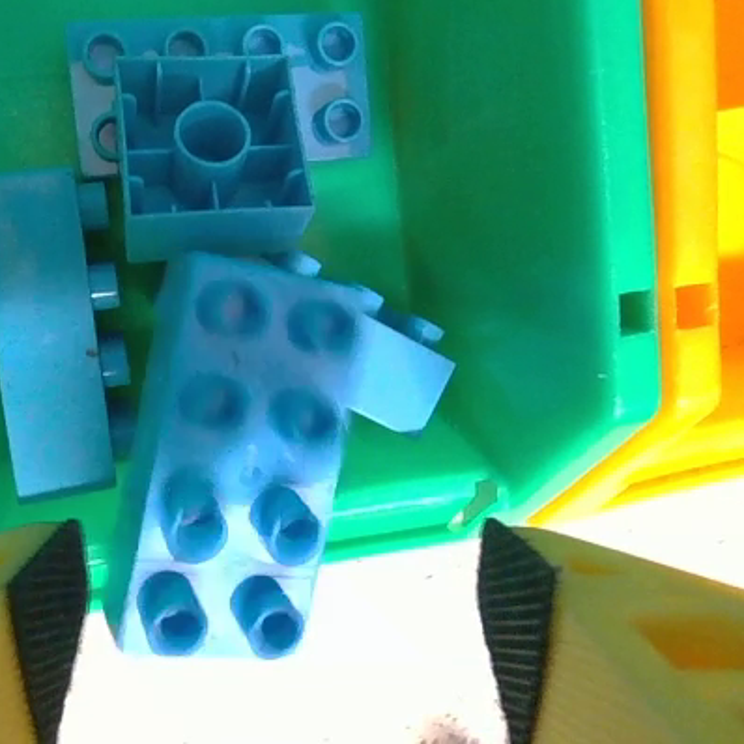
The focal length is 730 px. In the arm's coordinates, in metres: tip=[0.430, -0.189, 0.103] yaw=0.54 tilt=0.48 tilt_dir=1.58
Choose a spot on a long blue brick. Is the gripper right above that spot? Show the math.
Long blue brick: pixel (245, 455)
Going straight down, the gripper lands at: (241, 492)
Gap right in the image ≈ 0.001 m
Gap up in the image ≈ 0.007 m
Image right, in the arm's axes = (cos(yaw), sin(yaw)) = (cos(0.54), sin(0.54)) = (0.858, 0.514)
Image up, in the arm's axes = (-sin(yaw), cos(yaw)) = (-0.514, 0.858)
Move = gap right * image right + gap up * image up = 0.001 * (0.858, 0.514) + 0.007 * (-0.514, 0.858) = (-0.003, 0.007) m
Target = tip + move = (0.430, -0.189) + (-0.003, 0.007) = (0.427, -0.182) m
Length of the move = sqrt((-0.003)^2 + 0.007^2) = 0.008 m
Lined up (within 0.02 m)? 0.008 < 0.02, so yes
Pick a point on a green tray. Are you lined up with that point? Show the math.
Green tray: pixel (498, 128)
Going straight down, the gripper lands at: (241, 492)
Gap right in the image ≈ 0.052 m
Gap up in the image ≈ 0.063 m
Image right, in the arm's axes = (cos(yaw), sin(yaw)) = (cos(0.54), sin(0.54)) = (0.858, 0.514)
Image up, in the arm's axes = (-sin(yaw), cos(yaw)) = (-0.514, 0.858)
Move = gap right * image right + gap up * image up = 0.052 * (0.858, 0.514) + 0.063 * (-0.514, 0.858) = (0.012, 0.081) m
Target = tip + move = (0.430, -0.189) + (0.012, 0.081) = (0.442, -0.108) m
Length of the move = sqrt(0.012^2 + 0.081^2) = 0.082 m
Lined up (within 0.02 m)? 0.082 >= 0.02, so no
